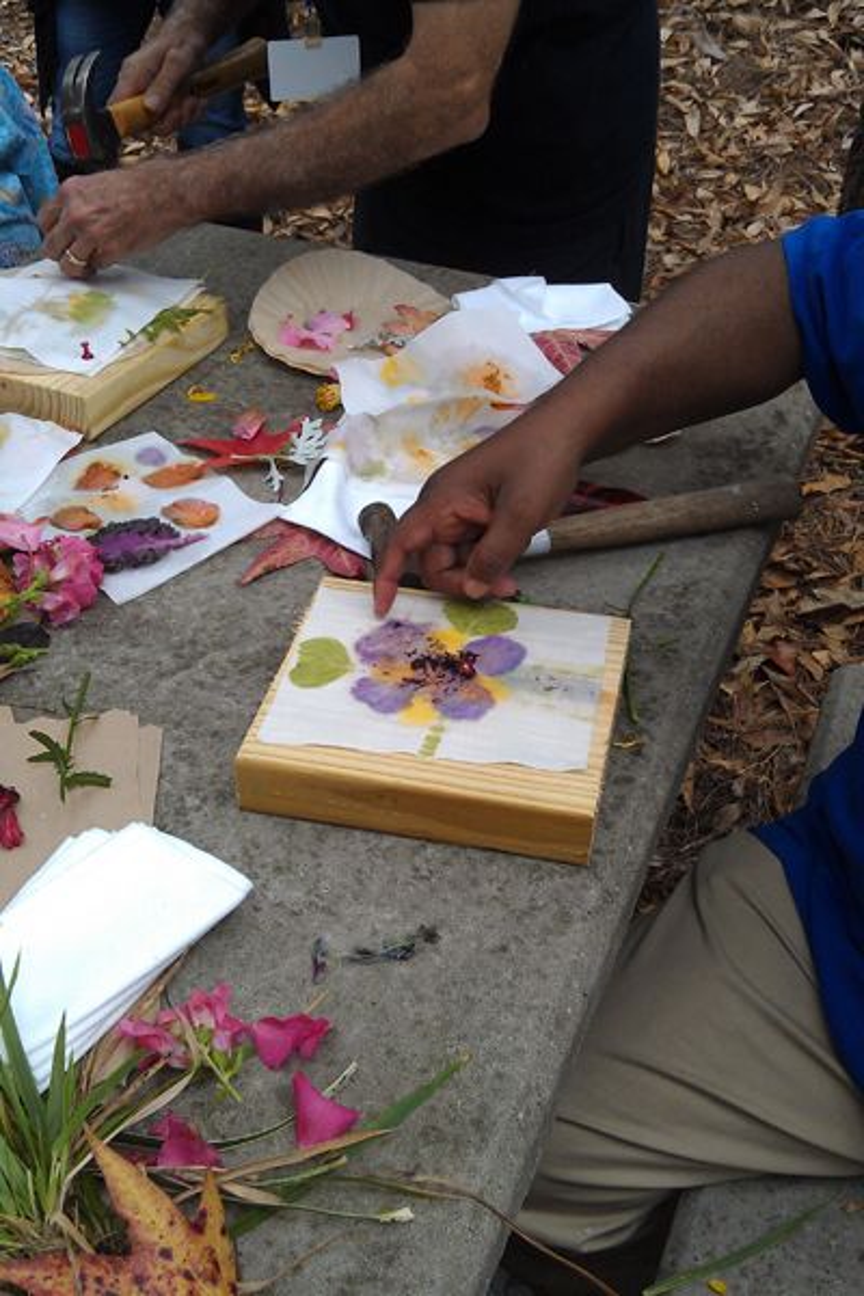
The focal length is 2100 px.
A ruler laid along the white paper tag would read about 0.3 feet.
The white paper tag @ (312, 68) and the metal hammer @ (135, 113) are 0.7 feet apart.
